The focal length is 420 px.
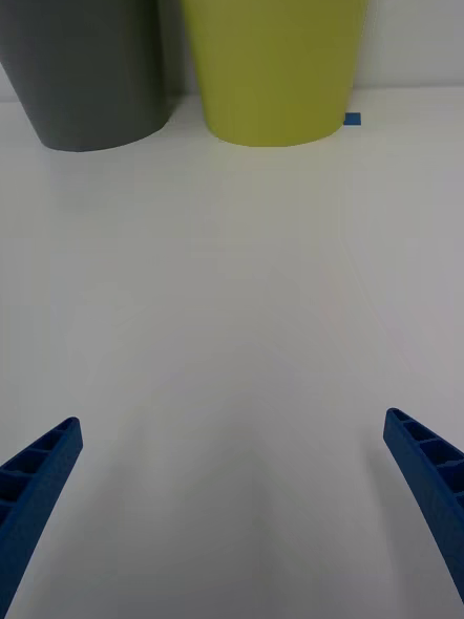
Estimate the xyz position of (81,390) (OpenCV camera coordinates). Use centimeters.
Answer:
(-7.9, 4.3, 21.6)

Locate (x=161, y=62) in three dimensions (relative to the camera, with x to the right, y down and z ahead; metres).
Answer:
(-0.079, -0.275, 0.453)

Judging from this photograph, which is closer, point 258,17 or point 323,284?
point 323,284

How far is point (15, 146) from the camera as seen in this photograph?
1.559 feet

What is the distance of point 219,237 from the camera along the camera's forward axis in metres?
0.31

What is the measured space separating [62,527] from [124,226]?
0.23 m

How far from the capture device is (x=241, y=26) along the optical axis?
0.34m

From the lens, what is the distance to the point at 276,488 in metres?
0.17

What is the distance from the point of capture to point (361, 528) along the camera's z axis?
0.16m

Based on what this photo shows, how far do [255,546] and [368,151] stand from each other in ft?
1.19

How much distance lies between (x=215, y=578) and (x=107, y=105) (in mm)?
425

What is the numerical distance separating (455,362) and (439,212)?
14.8 cm

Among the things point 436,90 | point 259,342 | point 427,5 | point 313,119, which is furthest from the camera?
point 436,90

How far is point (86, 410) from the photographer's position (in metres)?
0.21

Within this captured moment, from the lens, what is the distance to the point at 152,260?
0.964 feet

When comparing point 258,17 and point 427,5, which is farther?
point 427,5

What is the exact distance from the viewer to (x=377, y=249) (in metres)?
0.28

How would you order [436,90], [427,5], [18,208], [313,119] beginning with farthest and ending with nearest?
[436,90]
[427,5]
[313,119]
[18,208]

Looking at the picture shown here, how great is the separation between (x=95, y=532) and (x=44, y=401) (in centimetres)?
7.6

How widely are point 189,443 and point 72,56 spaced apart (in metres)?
0.38

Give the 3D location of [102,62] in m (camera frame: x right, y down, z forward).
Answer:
(-0.124, -0.237, 0.390)

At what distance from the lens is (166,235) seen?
316mm

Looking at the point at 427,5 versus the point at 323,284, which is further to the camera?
the point at 427,5
